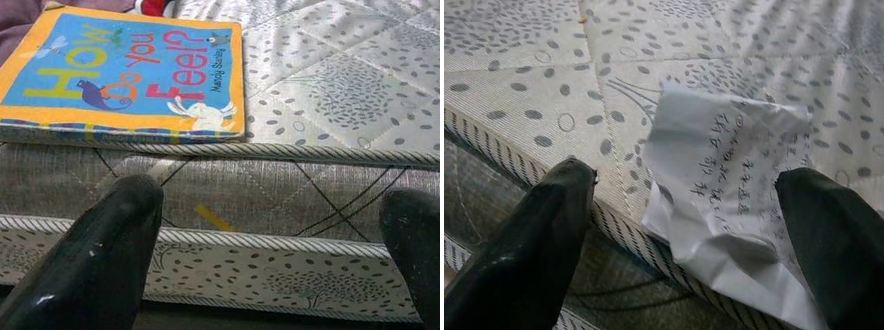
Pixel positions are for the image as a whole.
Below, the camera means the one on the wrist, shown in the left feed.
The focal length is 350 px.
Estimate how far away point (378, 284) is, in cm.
29.1
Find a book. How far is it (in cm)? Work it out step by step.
Position in the image: (122, 70)
Endpoints: (3, 65), (243, 82)
Apparent size = sqrt((243 - 3)**2 + (82 - 65)**2) = 241 px
Real size ~ 18.6 cm
Depth = focal length * real size / apparent size = 350 * 18.6 / 241 = 27.0 cm
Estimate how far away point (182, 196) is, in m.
0.250
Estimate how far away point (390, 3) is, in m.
0.408
